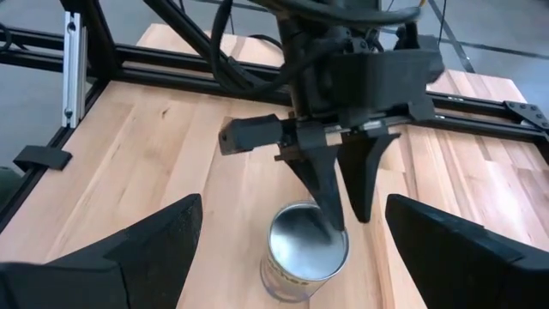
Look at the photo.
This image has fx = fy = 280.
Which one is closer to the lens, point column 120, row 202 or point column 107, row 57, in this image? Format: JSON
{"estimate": "point column 120, row 202"}
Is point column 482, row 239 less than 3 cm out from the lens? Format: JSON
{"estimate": false}
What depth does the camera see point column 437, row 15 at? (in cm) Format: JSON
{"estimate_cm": 275.8}
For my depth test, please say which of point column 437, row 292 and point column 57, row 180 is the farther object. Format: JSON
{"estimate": "point column 57, row 180"}
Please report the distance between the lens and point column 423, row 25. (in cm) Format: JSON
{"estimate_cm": 261.1}
